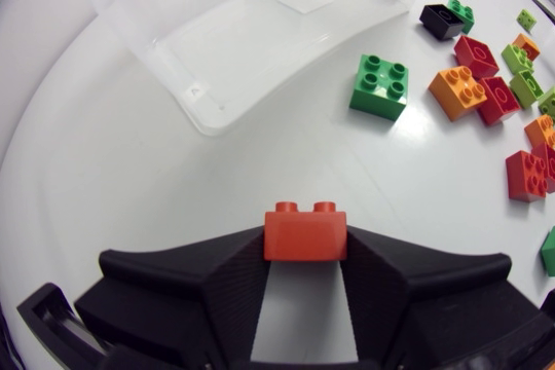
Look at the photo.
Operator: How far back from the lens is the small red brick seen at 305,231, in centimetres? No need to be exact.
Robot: 8
